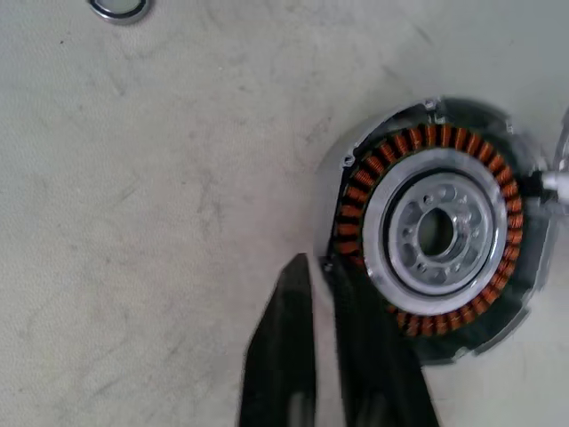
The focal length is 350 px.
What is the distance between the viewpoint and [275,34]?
0.400 ft

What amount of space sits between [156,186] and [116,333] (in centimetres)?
5.1

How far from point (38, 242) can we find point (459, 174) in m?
0.135

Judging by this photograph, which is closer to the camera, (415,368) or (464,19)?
(415,368)

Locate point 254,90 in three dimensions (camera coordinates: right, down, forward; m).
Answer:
(-0.009, -0.043, 0.121)

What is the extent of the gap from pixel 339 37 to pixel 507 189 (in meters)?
0.078

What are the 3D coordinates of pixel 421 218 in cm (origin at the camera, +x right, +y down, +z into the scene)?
(4.4, 0.2, 10.9)

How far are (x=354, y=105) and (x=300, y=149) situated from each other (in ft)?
0.090

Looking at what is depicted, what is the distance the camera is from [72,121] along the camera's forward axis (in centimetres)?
10.8

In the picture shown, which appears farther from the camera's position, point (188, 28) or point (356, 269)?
point (188, 28)

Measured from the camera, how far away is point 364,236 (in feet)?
0.341

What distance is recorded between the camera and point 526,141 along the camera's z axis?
116mm

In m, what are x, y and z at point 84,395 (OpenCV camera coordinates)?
(-0.065, 0.061, 0.115)

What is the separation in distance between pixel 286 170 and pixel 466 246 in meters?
0.065

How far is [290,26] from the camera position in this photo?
0.123 m

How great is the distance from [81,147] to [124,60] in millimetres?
31

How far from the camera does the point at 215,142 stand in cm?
11.8

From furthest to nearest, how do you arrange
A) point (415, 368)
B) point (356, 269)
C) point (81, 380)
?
point (81, 380), point (356, 269), point (415, 368)

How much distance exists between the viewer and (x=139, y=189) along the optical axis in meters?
0.113

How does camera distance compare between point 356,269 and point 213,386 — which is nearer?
point 356,269

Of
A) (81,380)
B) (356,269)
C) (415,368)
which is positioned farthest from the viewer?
(81,380)

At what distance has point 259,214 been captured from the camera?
0.122m

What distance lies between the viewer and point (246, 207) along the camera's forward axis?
122 mm
